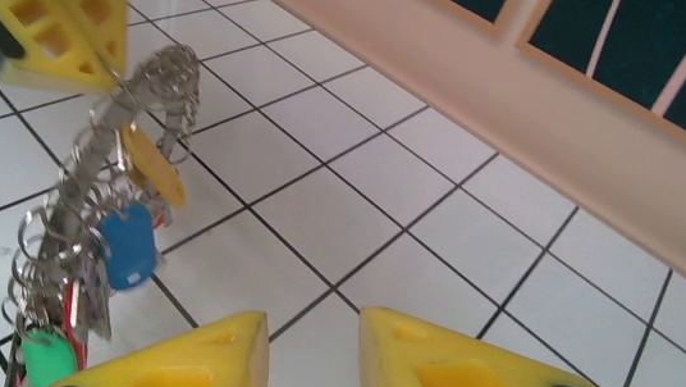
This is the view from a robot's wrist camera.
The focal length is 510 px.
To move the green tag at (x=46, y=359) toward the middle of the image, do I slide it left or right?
right

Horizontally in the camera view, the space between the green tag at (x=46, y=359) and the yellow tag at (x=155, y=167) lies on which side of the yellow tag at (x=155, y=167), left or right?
left

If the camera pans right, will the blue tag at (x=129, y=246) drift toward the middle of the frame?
no

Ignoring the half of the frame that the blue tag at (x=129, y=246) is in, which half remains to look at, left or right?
right

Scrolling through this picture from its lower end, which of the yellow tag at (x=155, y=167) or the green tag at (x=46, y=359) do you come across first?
the green tag

